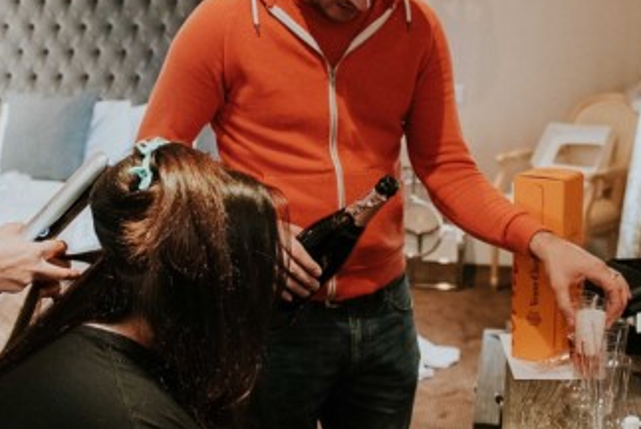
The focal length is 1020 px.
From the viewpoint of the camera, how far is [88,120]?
4.36 meters

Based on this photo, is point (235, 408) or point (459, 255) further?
point (459, 255)

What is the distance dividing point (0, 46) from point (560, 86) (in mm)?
2657

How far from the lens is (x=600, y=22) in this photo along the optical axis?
4687mm

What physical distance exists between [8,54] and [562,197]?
3.82m

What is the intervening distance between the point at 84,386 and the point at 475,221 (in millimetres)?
851

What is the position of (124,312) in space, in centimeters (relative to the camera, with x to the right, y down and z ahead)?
(-23, 11, 119)

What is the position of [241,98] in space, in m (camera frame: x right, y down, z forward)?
(-0.13, -0.20, 1.73)

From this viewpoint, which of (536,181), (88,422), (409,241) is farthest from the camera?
(409,241)

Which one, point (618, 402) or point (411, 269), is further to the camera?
point (411, 269)

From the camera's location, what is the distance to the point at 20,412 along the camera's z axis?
1.10m

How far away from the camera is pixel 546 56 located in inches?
188

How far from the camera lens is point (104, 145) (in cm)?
425

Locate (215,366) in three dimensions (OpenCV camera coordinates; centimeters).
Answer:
(-12, 18, 122)

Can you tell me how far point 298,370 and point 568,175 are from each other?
543 mm

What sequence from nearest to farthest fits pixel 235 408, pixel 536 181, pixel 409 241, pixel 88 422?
pixel 88 422, pixel 235 408, pixel 536 181, pixel 409 241

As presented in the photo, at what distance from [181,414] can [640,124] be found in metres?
3.40

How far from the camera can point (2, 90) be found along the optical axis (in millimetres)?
4860

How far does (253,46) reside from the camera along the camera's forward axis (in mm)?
1697

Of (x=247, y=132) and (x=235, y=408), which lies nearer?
(x=235, y=408)

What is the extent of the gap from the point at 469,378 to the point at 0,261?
256cm

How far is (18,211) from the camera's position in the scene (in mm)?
3794

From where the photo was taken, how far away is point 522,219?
1605mm
